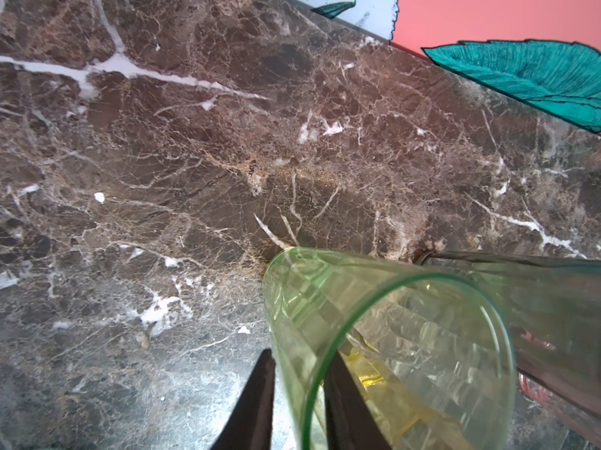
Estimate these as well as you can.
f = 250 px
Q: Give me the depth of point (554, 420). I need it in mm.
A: 342 mm
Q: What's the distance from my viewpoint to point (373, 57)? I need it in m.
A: 0.232 m
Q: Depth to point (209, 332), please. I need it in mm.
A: 195 mm
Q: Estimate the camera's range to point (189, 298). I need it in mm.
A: 189 mm
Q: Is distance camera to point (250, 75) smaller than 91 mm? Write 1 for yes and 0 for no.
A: 0
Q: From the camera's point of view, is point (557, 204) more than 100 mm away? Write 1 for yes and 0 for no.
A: 1
